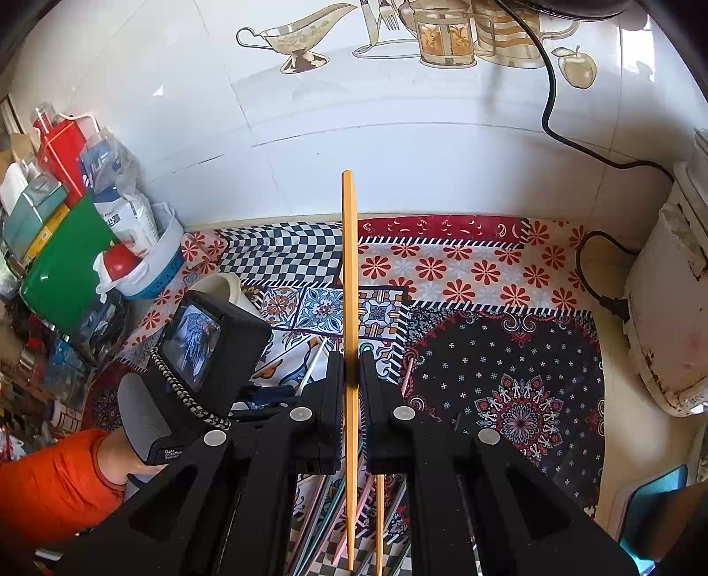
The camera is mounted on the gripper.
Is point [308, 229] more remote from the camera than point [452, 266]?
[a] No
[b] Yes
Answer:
[b] Yes
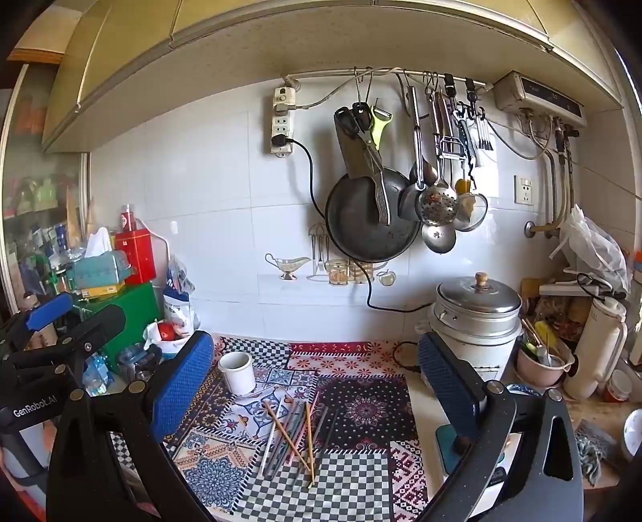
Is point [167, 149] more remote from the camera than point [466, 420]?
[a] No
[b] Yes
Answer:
[b] Yes
